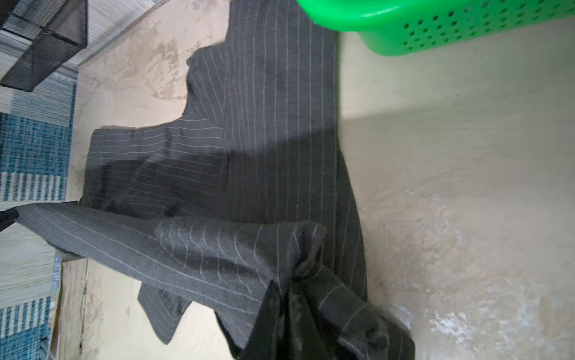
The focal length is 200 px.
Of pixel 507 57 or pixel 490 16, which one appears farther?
pixel 507 57

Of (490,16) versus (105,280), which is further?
(105,280)

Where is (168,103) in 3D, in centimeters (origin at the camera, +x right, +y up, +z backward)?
(-20.0, 12.0, -34.8)

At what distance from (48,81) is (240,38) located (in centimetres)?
75.1

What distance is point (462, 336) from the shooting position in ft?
0.477

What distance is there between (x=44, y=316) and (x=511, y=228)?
1.003 m

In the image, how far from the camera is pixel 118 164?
0.409 meters

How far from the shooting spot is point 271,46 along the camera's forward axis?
20.7 centimetres

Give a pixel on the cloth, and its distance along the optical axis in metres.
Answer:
(273, 124), 0.211 metres

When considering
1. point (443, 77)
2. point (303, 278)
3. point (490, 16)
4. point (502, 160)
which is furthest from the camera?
point (443, 77)

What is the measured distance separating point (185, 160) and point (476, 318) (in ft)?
1.114

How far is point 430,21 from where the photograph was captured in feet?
0.405

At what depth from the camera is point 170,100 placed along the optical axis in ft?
1.135

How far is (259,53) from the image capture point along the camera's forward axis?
0.692 feet

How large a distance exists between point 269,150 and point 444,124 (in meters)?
0.154

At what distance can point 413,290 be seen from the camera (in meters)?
0.161

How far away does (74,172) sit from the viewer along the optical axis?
1.768 feet

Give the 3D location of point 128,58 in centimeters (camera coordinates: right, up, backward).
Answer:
(-33.6, 24.0, -43.5)
